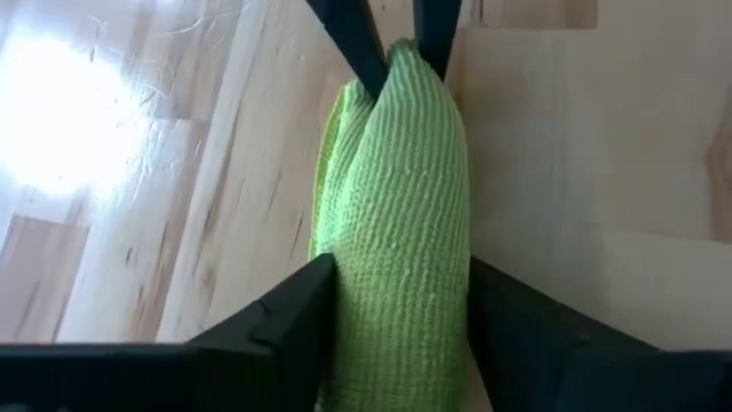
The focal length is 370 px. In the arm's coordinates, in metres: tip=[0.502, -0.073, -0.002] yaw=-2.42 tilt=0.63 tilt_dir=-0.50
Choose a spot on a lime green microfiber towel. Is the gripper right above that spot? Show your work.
Lime green microfiber towel: at (400, 195)
Where the gripper would land: (403, 274)
Offset right in the image: about 0.003 m
Offset up in the image: about 0.017 m
Image right, in the arm's axes = (cos(yaw), sin(yaw)) = (cos(-2.42), sin(-2.42)) = (-0.751, -0.661)
Image up, in the arm's axes = (-sin(yaw), cos(yaw)) = (0.661, -0.751)
Move = offset right * image right + offset up * image up = 0.003 * (-0.751, -0.661) + 0.017 * (0.661, -0.751) = (0.009, -0.015) m
New position = tip + move = (0.502, -0.073) + (0.009, -0.015) = (0.511, -0.088) m
Length of the move = sqrt(0.009^2 + (-0.015)^2) = 0.017 m
Lined up (within 0.02 m)? 0.017 < 0.02, so yes
